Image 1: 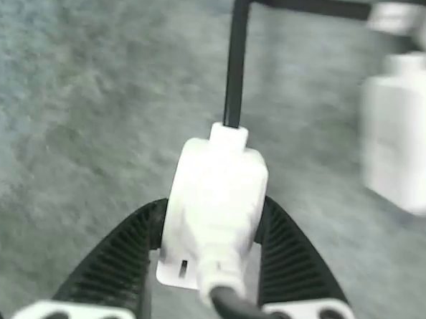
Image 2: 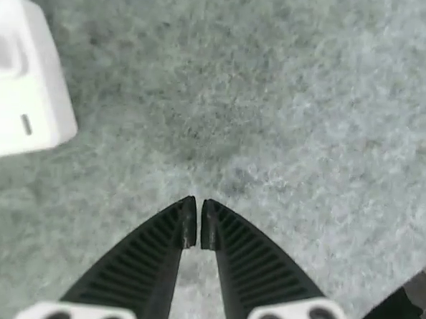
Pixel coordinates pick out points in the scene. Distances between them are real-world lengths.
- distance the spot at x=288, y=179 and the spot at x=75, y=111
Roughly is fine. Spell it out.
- ten centimetres
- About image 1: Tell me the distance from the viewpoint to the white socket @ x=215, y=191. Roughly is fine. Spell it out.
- eleven centimetres
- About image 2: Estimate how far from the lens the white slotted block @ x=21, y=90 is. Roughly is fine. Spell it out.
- twelve centimetres
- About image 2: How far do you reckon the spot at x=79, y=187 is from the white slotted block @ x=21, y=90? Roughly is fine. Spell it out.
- five centimetres
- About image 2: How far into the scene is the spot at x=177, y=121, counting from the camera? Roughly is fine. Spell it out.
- fifteen centimetres
